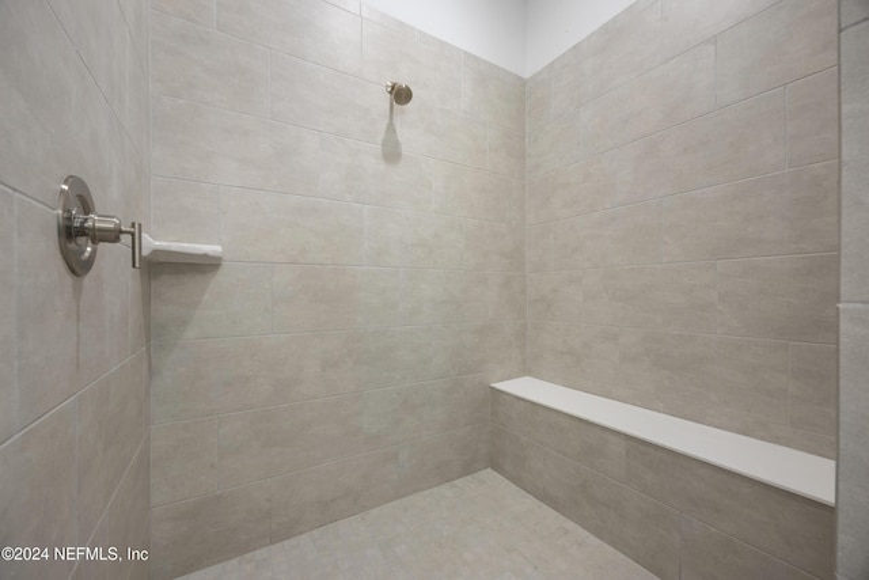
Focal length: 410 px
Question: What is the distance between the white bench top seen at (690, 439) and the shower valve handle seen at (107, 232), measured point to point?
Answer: Approx. 165.3 centimeters.

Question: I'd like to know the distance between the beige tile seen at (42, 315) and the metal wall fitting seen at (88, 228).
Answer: Approx. 15.7 centimeters.

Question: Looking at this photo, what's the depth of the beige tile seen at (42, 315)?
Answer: Approx. 59.4 centimeters.

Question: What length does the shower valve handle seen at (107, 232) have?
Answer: Approx. 11.9 centimeters.

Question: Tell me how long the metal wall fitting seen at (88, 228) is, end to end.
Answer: Approx. 18.4 centimeters.

